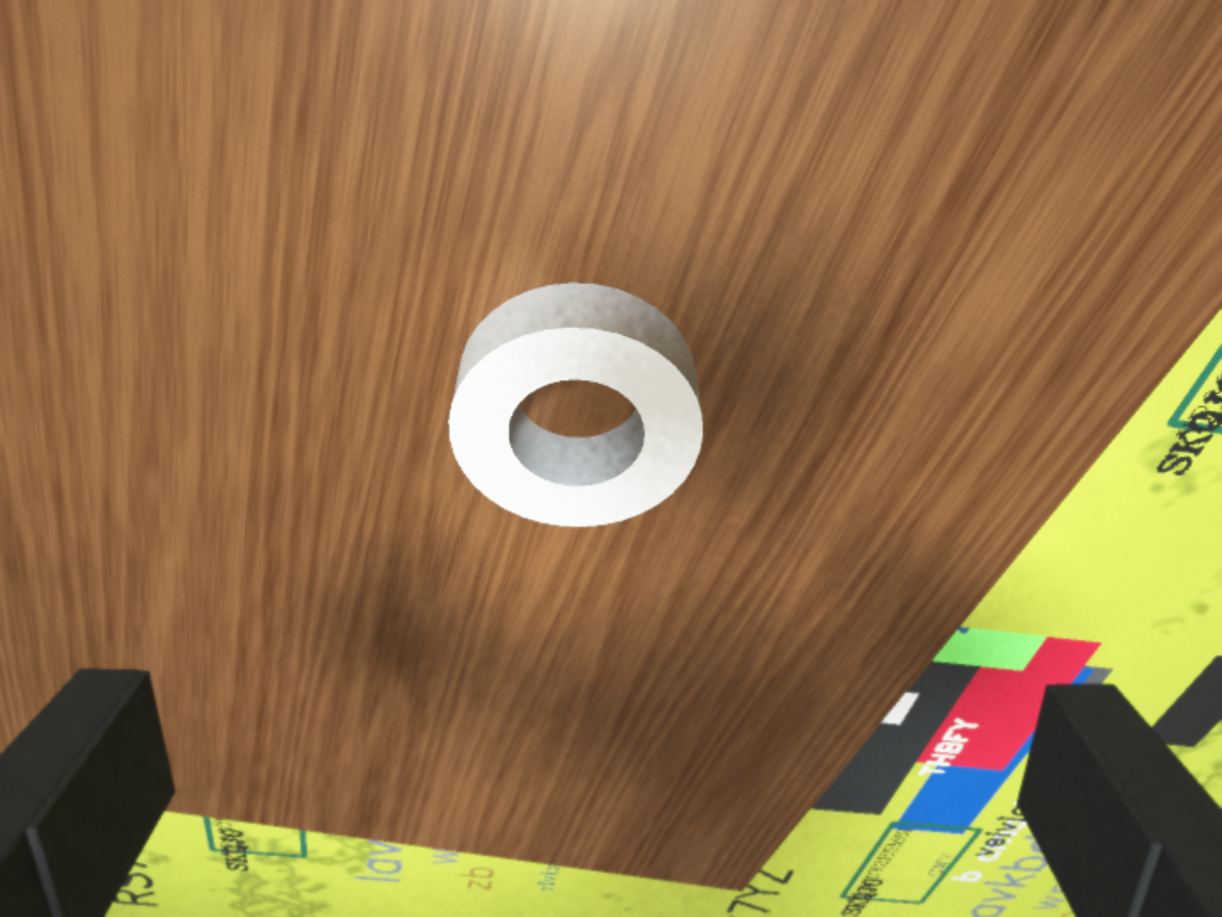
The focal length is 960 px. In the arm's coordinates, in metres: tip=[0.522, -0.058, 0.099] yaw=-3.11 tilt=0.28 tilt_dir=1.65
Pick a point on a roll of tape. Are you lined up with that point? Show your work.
Roll of tape: at (576, 348)
Spot straight below the gripper: (599, 251)
Offset right in the image ≈ -0.005 m
Offset up in the image ≈ -0.013 m
Image right, in the arm's axes = (cos(yaw), sin(yaw)) = (cos(-3.11), sin(-3.11)) = (-1.000, -0.032)
Image up, in the arm's axes = (-sin(yaw), cos(yaw)) = (0.032, -1.000)
Move = offset right * image right + offset up * image up = -0.005 * (-1.000, -0.032) + (-0.013) * (0.032, -1.000) = (0.005, 0.013) m
New position = tip + move = (0.522, -0.058) + (0.005, 0.013) = (0.527, -0.045) m
Distance to move = sqrt(0.005^2 + 0.013^2) = 0.014 m
Lined up (within 0.02 m)? 0.014 < 0.02, so yes
